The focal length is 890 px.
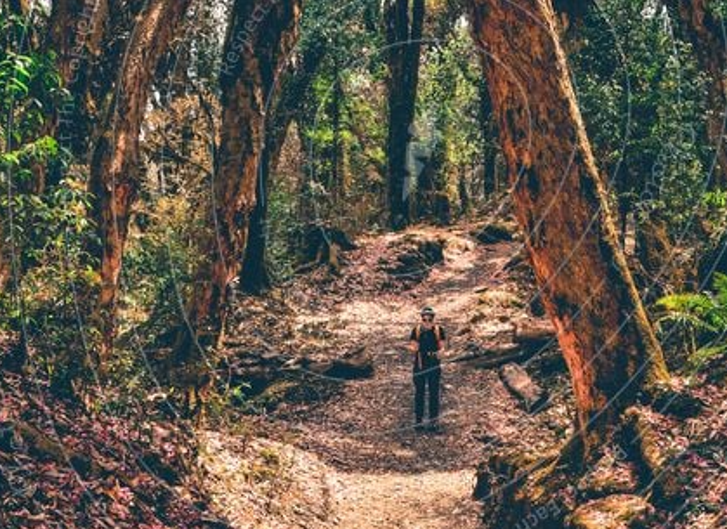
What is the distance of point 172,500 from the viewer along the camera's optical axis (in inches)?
311

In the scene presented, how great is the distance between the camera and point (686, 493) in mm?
6696

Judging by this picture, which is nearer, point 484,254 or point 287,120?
point 287,120

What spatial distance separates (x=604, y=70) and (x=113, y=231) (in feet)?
34.0

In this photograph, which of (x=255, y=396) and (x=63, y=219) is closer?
(x=63, y=219)

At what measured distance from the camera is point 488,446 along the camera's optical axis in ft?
42.4

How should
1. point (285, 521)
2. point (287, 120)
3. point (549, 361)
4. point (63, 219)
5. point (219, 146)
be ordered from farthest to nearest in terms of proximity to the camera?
point (287, 120) > point (549, 361) > point (219, 146) > point (285, 521) > point (63, 219)

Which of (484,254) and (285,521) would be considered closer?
(285,521)

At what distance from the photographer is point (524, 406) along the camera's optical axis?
13780 millimetres

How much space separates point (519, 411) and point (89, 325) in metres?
7.25

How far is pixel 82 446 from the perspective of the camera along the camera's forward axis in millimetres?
7482

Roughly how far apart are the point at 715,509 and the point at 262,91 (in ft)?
26.7

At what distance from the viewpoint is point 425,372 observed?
43.6 feet

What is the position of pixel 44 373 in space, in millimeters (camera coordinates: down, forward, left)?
(936, 8077, 2766)

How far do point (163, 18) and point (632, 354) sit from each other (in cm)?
634

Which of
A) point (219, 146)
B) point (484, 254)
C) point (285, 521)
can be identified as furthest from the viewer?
point (484, 254)

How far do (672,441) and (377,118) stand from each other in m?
27.5

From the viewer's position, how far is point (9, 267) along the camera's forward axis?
7.86 meters

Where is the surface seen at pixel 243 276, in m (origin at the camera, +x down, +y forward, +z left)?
(0.23, 19.30, 2.52)

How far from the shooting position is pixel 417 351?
13333 millimetres

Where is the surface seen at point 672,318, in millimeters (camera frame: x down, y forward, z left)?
(549, 9047, -3167)

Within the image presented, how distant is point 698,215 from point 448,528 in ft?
25.4

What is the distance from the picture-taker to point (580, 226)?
26.2ft
